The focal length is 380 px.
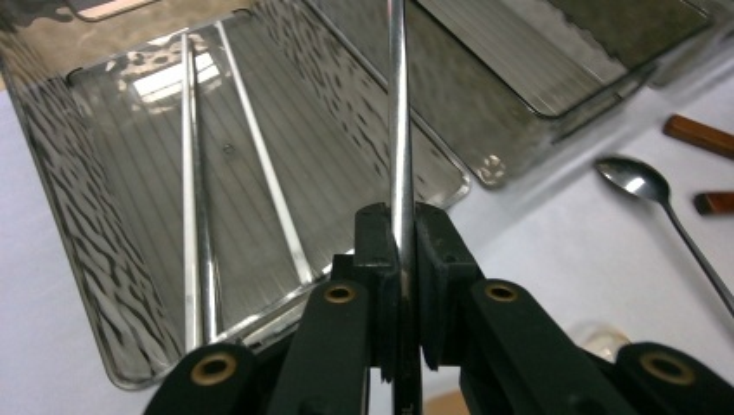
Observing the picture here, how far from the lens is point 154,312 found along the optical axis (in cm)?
19.3

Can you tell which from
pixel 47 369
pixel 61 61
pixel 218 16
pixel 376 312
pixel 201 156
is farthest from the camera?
pixel 218 16

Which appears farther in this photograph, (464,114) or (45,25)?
(45,25)

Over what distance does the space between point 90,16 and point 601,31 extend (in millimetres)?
375

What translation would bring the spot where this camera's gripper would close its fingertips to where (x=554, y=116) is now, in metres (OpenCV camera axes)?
(0.083, -0.052, 0.071)

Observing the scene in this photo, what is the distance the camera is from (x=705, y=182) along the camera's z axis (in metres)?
0.265

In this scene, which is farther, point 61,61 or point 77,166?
point 61,61

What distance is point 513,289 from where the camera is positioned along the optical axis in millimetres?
71

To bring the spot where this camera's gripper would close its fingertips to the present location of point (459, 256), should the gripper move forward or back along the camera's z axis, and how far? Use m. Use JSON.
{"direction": "back", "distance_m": 0.036}

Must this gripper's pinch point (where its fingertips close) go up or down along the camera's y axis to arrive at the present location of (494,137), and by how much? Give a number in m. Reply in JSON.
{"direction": "up", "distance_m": 0.049}

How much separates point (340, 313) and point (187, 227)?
0.188 metres

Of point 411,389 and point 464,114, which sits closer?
point 411,389

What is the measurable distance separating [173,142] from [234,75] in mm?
70

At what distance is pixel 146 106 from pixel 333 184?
0.149 meters

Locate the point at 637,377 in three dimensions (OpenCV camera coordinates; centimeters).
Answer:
(3.8, 2.4, 5.3)

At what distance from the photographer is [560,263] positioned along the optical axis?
232 mm

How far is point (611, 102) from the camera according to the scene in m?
0.250

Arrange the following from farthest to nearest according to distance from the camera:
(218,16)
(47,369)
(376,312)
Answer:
(218,16) > (47,369) > (376,312)

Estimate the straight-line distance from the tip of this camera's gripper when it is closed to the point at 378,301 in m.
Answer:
0.040

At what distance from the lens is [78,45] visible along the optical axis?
10.69 inches

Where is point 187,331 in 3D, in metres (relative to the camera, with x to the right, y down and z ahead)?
(-0.095, 0.066, 0.199)

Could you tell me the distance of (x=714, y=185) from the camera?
26.3 cm

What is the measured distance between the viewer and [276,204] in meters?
0.233

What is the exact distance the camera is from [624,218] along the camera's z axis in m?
0.248

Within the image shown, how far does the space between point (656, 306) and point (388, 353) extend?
0.225 m

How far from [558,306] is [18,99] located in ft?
0.979

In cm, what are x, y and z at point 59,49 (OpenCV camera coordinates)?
(-21.9, -11.4, 26.6)
